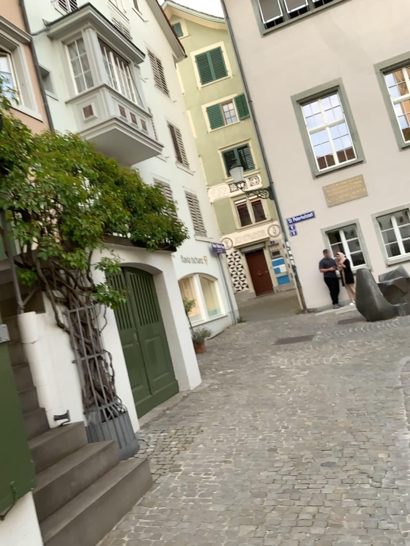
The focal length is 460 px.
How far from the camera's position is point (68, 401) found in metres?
4.20

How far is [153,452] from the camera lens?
431cm

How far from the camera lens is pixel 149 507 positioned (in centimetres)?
326

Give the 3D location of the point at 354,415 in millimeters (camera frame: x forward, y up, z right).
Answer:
(4453, -1404, 1444)

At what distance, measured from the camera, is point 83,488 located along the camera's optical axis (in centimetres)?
317

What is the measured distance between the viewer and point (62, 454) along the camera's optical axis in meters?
3.35

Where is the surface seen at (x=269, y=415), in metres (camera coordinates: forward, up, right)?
(4.87, -1.54, 0.67)

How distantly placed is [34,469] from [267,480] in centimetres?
164

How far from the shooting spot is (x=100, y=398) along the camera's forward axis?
443cm

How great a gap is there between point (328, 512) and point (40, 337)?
8.76 ft

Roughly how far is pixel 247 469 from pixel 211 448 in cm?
64

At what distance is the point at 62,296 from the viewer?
4.33 metres

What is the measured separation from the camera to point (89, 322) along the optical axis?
15.0ft

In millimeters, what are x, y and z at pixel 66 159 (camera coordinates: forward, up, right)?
(4438, 1080, -1350)

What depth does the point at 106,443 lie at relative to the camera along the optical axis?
12.2 feet
